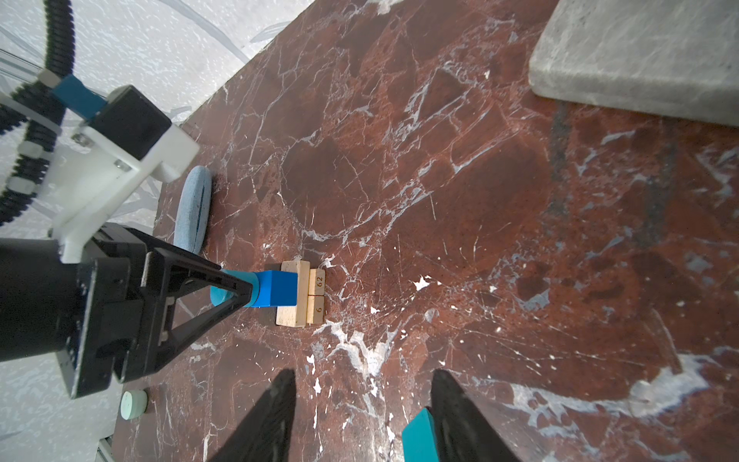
i need the depth for pixel (x=663, y=198)
In mm, please.
=> 139mm.
i need the depth for pixel (x=453, y=58)
In mm, please.
=> 231mm.
i need the depth for pixel (x=313, y=264)
In mm, please.
=> 286mm.
